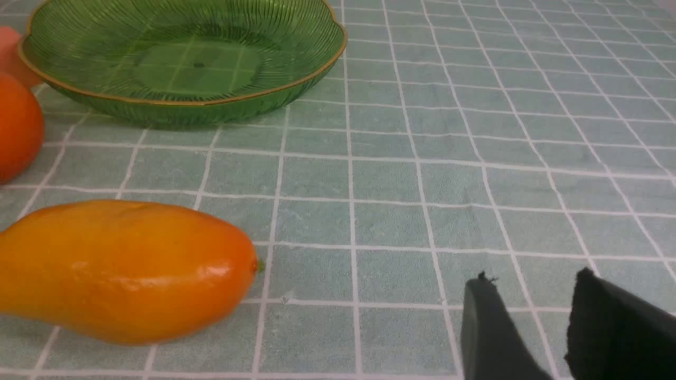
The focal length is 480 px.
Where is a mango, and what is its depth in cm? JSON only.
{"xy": [121, 268], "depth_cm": 19.0}
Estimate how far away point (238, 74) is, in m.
0.408
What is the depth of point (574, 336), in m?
0.108
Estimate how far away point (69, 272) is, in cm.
19.0
